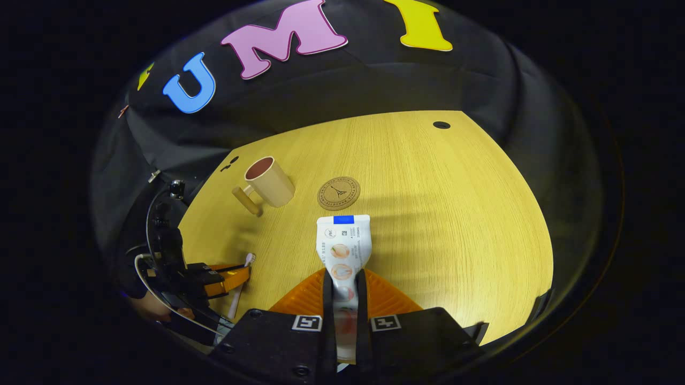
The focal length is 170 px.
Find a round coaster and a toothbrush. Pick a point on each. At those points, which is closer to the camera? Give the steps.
Round coaster: at (339, 191), depth ≈ 34.5 cm
Toothbrush: at (250, 257), depth ≈ 28.3 cm
Comparison: 28.3 < 34.5
Closer: toothbrush
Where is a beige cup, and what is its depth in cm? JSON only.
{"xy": [267, 179], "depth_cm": 31.4}
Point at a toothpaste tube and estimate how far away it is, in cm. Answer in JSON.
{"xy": [343, 230], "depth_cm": 13.6}
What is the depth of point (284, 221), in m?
0.334
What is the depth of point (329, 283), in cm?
11.2
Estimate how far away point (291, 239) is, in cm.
29.9
